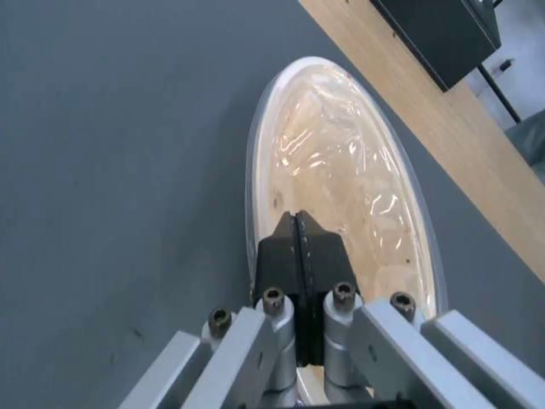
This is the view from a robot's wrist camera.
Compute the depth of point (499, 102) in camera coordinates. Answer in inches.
87.4

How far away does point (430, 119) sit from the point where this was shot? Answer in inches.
17.5

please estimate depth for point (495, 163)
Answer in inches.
21.1

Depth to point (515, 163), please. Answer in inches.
23.4

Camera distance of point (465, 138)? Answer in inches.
19.6

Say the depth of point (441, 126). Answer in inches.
18.1

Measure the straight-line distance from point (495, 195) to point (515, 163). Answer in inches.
6.6

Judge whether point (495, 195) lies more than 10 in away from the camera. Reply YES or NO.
YES

